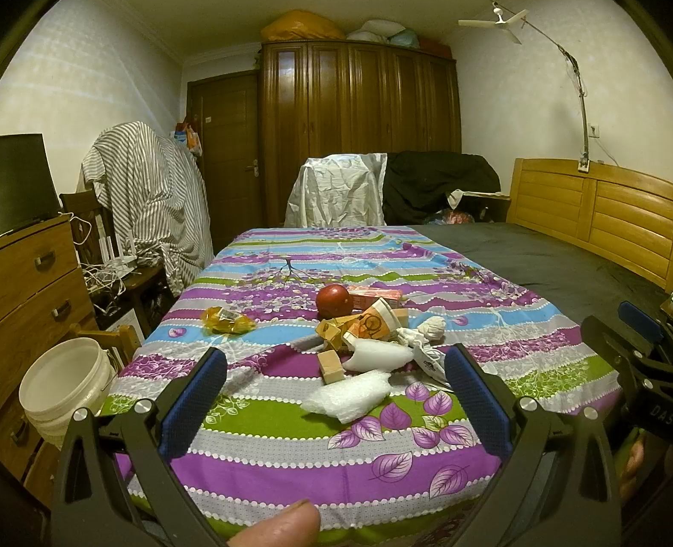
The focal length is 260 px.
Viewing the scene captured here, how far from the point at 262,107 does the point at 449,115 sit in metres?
1.795

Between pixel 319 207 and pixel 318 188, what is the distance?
134 mm

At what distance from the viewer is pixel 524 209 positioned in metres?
1.482

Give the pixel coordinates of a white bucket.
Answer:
[64, 388]

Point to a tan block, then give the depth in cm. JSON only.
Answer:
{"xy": [331, 368], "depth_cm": 33.2}

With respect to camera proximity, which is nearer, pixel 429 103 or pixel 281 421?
pixel 281 421

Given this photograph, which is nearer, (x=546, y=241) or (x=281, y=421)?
(x=281, y=421)

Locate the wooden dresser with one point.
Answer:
(30, 285)

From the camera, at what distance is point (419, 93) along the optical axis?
2006 mm

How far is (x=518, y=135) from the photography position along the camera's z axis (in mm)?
1438

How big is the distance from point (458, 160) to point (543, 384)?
82.08 inches

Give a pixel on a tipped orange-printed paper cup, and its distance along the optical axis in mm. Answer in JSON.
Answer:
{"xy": [377, 322], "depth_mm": 376}

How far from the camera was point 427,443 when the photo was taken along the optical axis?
23.0cm

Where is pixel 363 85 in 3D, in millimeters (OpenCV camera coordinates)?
(241, -1697, 1921)

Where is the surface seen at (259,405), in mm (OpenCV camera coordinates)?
(-98, 167, 293)

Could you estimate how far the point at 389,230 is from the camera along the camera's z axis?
1.360 meters

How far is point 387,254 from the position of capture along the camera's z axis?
95.6cm

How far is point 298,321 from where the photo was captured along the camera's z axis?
51.4 centimetres

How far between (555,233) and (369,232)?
121.9cm

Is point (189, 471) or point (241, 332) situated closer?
point (189, 471)

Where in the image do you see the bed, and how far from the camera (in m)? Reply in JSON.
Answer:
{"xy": [548, 260], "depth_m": 0.873}

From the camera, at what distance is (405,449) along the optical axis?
22.6 centimetres

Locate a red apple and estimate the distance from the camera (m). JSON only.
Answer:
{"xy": [333, 299], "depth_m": 0.512}
